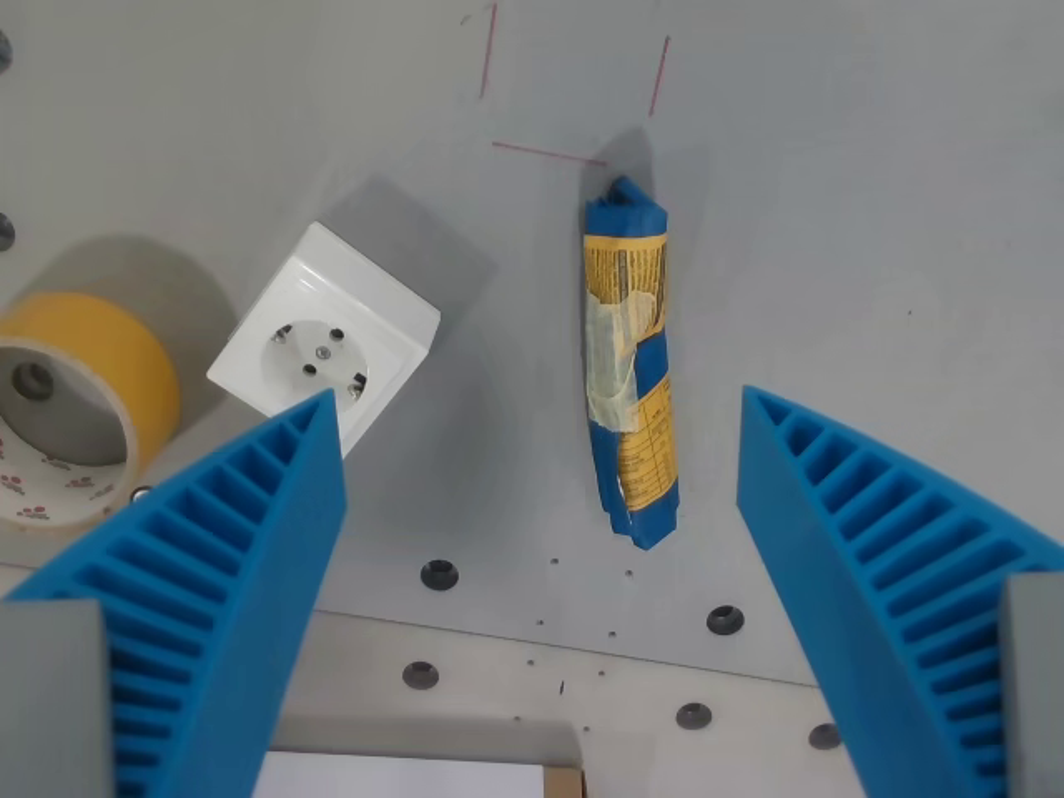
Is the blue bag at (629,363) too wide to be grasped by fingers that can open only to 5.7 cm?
No.
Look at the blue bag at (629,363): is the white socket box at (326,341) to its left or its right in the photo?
Left.
